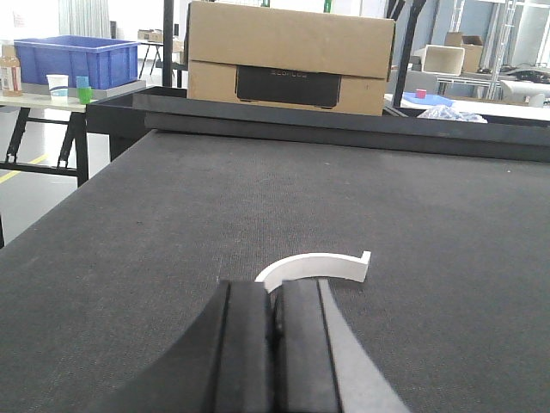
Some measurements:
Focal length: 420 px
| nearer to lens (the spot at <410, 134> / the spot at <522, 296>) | the spot at <522, 296> |
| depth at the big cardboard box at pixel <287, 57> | 95.7 centimetres |
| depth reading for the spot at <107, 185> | 64.2 centimetres |
